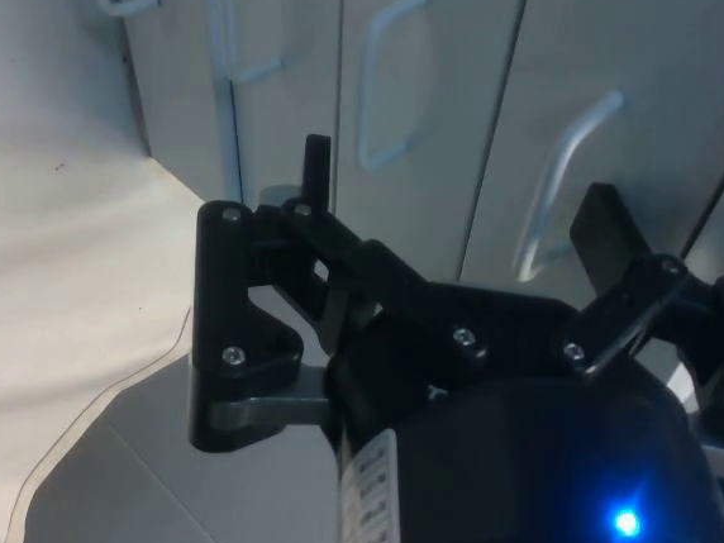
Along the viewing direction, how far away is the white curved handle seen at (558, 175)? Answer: Relative to the camera, the white curved handle seen at (558, 175) sits at a depth of 23 centimetres.
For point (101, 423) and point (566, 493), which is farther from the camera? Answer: Looking at point (101, 423) and point (566, 493), the one further back is point (101, 423).
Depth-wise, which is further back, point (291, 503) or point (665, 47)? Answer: Comparing point (665, 47) and point (291, 503), the more distant object is point (291, 503).
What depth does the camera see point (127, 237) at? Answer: From the viewpoint of this photo, point (127, 237) is 54 centimetres away.
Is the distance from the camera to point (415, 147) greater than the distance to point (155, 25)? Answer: Nope
